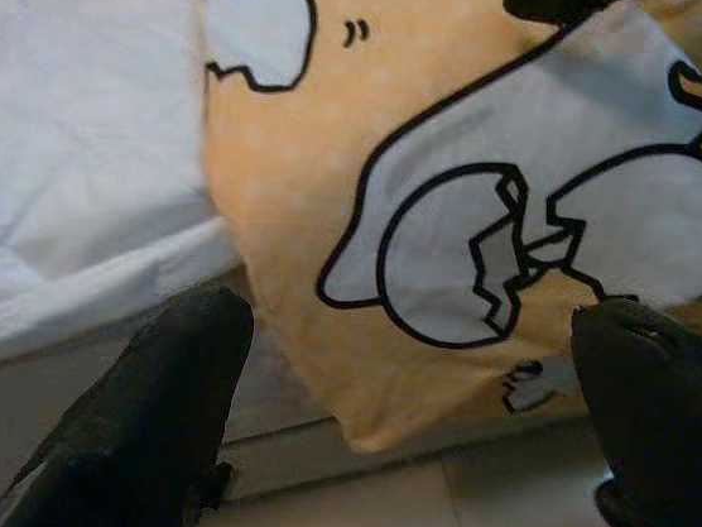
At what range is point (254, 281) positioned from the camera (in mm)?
294

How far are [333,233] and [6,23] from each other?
370mm

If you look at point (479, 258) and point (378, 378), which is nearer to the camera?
point (479, 258)

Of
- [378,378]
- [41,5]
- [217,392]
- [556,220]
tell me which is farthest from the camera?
[41,5]

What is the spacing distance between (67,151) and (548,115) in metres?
0.293

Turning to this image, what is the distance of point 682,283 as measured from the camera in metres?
0.285

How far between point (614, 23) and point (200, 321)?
0.262 m

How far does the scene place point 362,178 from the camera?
0.268 metres

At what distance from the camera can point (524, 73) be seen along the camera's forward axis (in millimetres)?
254

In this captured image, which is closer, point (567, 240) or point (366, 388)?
point (567, 240)

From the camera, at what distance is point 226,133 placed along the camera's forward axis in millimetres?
290

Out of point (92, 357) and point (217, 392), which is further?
point (92, 357)

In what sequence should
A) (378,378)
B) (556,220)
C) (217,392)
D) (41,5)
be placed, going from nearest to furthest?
(217,392) → (556,220) → (378,378) → (41,5)

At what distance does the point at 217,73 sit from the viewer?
30.5 centimetres

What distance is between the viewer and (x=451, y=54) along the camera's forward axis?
266 millimetres

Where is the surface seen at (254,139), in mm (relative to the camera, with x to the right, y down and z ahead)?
(-52, -67, 282)

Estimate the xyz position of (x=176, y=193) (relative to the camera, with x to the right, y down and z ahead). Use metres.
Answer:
(-0.100, -0.040, 0.301)

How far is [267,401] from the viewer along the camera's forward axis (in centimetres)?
46.3

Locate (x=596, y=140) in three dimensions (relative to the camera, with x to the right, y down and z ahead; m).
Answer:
(0.125, -0.062, 0.256)

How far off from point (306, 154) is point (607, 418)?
21.5cm

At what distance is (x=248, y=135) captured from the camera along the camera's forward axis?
0.931 ft

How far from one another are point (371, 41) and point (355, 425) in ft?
0.887

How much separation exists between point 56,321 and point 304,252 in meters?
0.157
